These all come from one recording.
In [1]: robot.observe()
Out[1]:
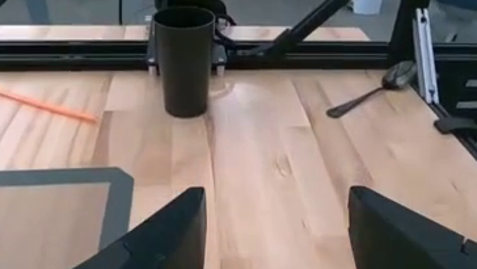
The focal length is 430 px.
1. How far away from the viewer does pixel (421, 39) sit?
It's roughly 67.6 centimetres from the lens.
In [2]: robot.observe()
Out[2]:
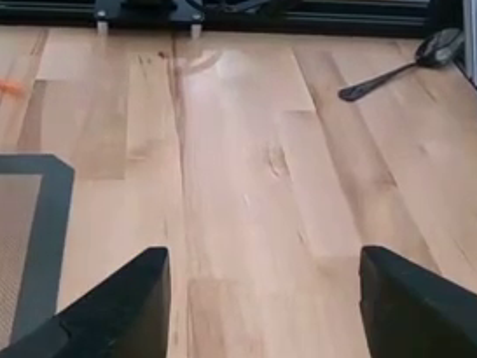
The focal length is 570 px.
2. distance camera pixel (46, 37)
Maybe 61.9 centimetres.
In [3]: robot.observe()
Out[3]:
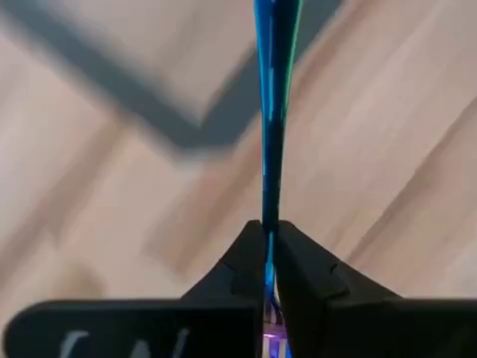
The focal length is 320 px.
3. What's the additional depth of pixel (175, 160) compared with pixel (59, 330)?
14.5 centimetres.
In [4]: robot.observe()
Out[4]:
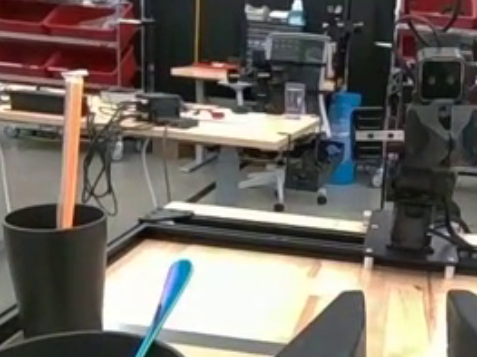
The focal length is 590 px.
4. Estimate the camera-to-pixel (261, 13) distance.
470.9 centimetres from the camera.
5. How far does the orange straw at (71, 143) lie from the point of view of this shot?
Around 43.8 centimetres.
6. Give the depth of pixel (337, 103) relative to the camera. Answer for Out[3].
It's roughly 17.2 centimetres from the lens.
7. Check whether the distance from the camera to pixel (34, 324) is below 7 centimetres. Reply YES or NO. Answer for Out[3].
YES
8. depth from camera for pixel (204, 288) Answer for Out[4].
Around 68.1 centimetres.
